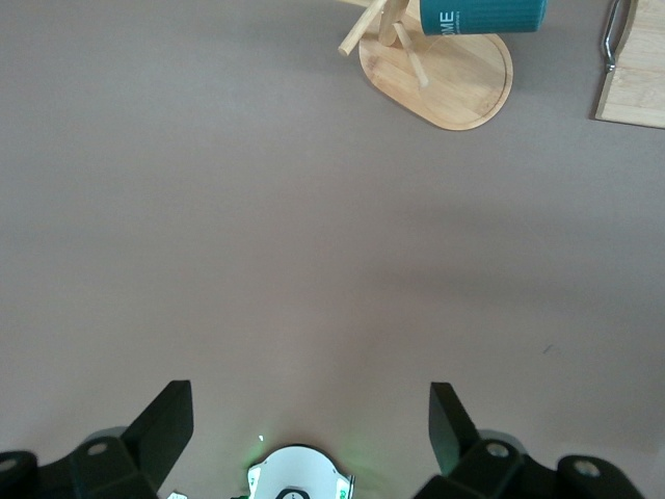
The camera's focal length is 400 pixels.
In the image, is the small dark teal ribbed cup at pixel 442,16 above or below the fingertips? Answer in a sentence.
In the image, the small dark teal ribbed cup at pixel 442,16 is above the fingertips.
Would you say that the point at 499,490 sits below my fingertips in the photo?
Yes.
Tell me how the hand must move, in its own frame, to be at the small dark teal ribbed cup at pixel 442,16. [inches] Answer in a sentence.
The small dark teal ribbed cup at pixel 442,16 is 4.0 inches right, 9.8 inches up and 7.9 inches forward.
